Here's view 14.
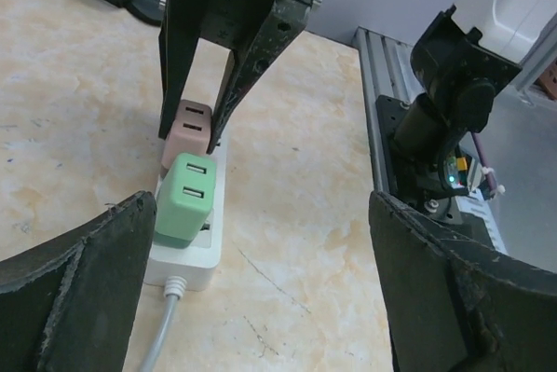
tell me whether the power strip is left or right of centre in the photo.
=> left
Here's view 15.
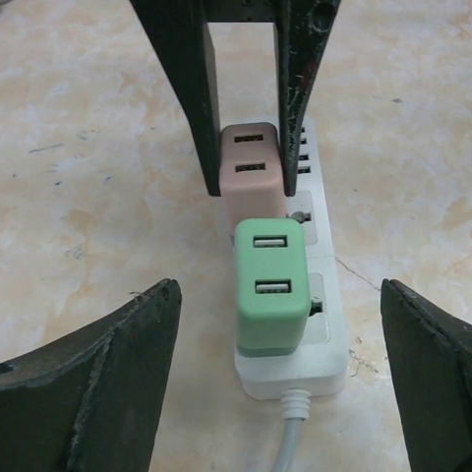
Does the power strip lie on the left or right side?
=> right
